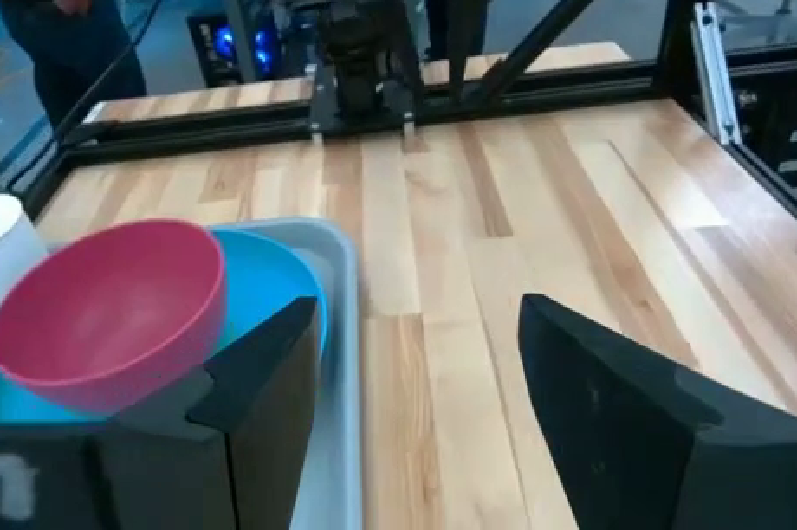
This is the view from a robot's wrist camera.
the bowl at (x=110, y=319) L/R = left
gripper advance to level with the bowl at (x=110, y=319) = 10.5 inches
